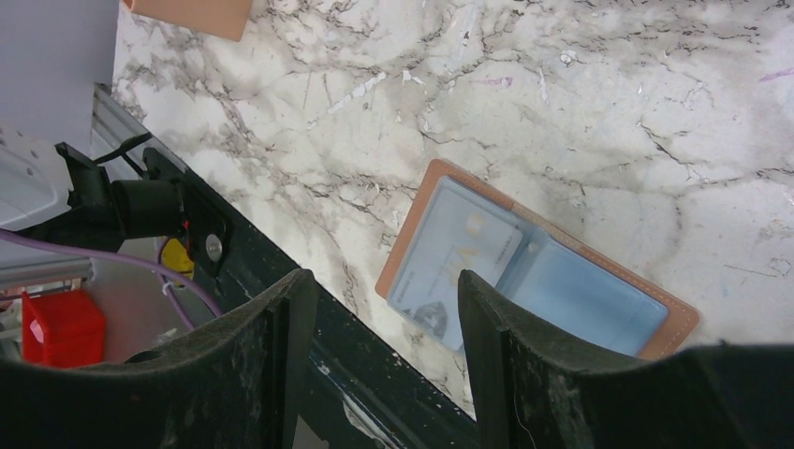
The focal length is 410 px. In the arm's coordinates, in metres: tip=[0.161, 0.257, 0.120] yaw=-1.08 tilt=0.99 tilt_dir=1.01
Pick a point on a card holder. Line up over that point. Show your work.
Card holder: at (472, 231)
Where the gripper would land: (497, 251)
Offset right in the picture ≈ -0.014 m
Offset up in the picture ≈ 0.010 m
Picture right, in the arm's axes = (cos(yaw), sin(yaw)) = (cos(-1.08), sin(-1.08)) = (0.471, -0.882)
Picture up, in the arm's axes = (-sin(yaw), cos(yaw)) = (0.882, 0.471)
Move = offset right * picture right + offset up * picture up = -0.014 * (0.471, -0.882) + 0.010 * (0.882, 0.471) = (0.002, 0.017) m
Goal = tip + move = (0.161, 0.257) + (0.002, 0.017) = (0.163, 0.274) m
Distance to move = sqrt(0.002^2 + 0.017^2) = 0.017 m
Lined up before moving (within 0.02 m)? 0.017 < 0.02, so yes
